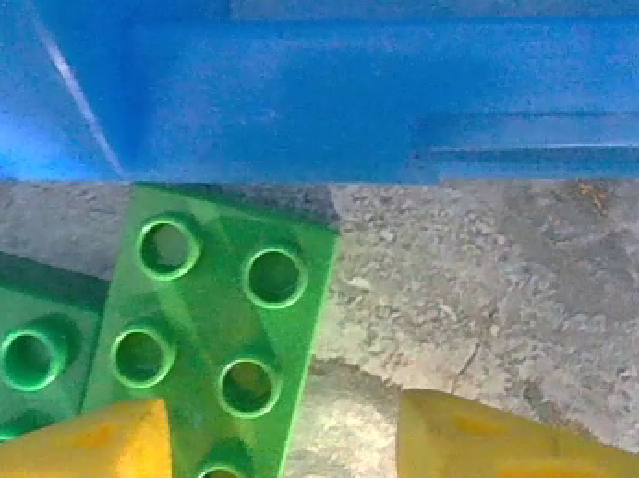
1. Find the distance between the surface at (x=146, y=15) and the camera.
2.8 in
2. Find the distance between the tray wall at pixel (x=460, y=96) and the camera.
2.6 in
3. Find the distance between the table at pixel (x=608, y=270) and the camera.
4.8 in
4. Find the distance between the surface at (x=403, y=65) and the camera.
2.6 in
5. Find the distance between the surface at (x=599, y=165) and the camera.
3.0 in
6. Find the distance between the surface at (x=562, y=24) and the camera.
2.5 in
